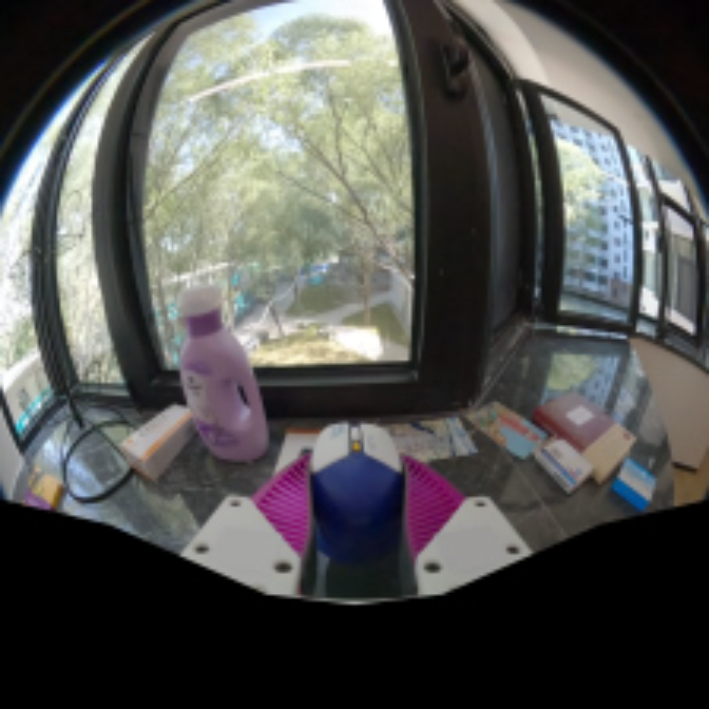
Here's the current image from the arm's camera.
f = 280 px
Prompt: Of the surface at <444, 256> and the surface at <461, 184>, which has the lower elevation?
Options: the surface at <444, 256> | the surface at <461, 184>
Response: the surface at <444, 256>

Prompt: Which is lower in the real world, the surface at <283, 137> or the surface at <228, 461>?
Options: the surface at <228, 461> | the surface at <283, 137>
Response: the surface at <228, 461>

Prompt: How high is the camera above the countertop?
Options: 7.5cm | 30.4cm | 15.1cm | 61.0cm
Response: 30.4cm

